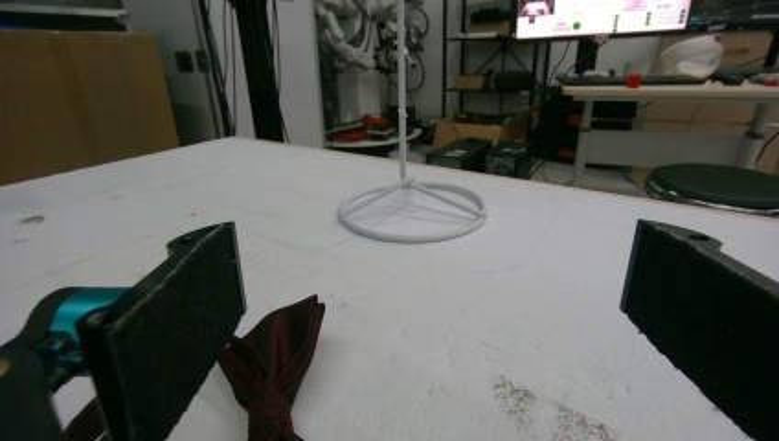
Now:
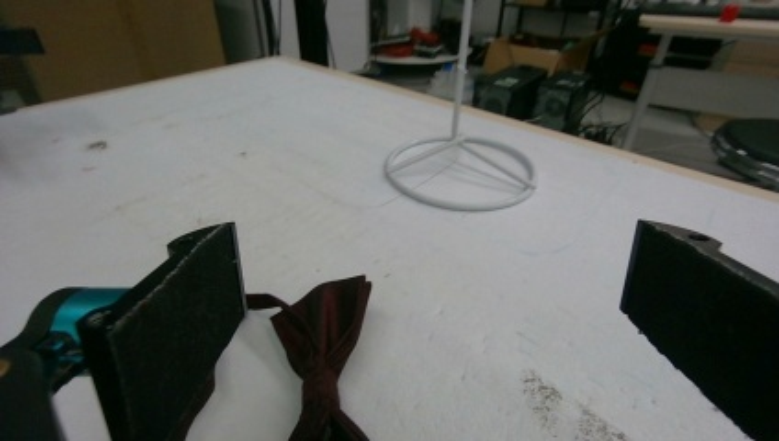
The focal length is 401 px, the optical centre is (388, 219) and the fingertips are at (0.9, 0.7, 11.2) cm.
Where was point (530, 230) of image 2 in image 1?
[485, 253]
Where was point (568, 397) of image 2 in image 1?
[542, 397]
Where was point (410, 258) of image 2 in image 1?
[367, 287]
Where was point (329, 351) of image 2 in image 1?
[280, 374]
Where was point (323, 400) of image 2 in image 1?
[272, 422]
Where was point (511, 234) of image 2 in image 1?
[467, 257]
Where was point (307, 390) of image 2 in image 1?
[254, 415]
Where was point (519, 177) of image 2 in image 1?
[469, 209]
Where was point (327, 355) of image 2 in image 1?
[278, 378]
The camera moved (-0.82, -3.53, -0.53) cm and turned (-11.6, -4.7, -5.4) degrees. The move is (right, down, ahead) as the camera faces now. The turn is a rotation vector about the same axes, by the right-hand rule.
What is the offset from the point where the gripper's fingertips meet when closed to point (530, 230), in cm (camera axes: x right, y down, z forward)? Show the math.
Same point in image 1: (485, 253)
Lens distortion: small
Without the rotation = (485, 253) rotated by (11.6, 4.7, 5.4) degrees = (521, 182)
Disparity in y = 182 - 230 = -48 px
Pixels from centre = 182 - 219 = -37 px
Depth = (focal length × move down - pixels from centre × move ahead) / disparity = (401 × (-3.53) - (-37) × (-0.53)) / (-48) = (-1415.53 - 19.61) / (-48) = -1435.14 / (-48) = 29.9 cm
Right of the camera = (x - centre x) × depth / focal length = (530 - 388) × 29.9 / 401 = 10.6 cm
Down from the camera = (y - centre y) × depth / focal length = (230 - 219) × 29.9 / 401 = 0.8 cm
From the fingertips = (right, down, depth) - fingertips = (10.6, 0.8, 29.9) - (0.9, 0.7, 11.2) = (9.7, 0.1, 18.7) cm
Between the fingers? no
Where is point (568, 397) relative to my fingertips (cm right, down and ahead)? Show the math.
Same point in image 1: (542, 397)
Lens distortion: small
Without the rotation = (542, 397) rotated by (11.6, 4.7, 5.4) degrees = (555, 325)
Disparity in y = 325 - 397 = -72 px
Pixels from centre = 325 - 219 = 106 px
Depth = (focal length × move down - pixels from centre × move ahead) / disparity = (401 × (-3.53) - 106 × (-0.53)) / (-72) = (-1415.53 - (-56.18)) / (-72) = -1359.35 / (-72) = 18.9 cm
Right of the camera ≈ 8.6 cm
Down from the camera ≈ 8.5 cm
From the fingertips = (right, down, depth) - fingertips = (8.6, 8.5, 18.9) - (0.9, 0.7, 11.2) = (7.7, 7.8, 7.7) cm
Between the fingers? no
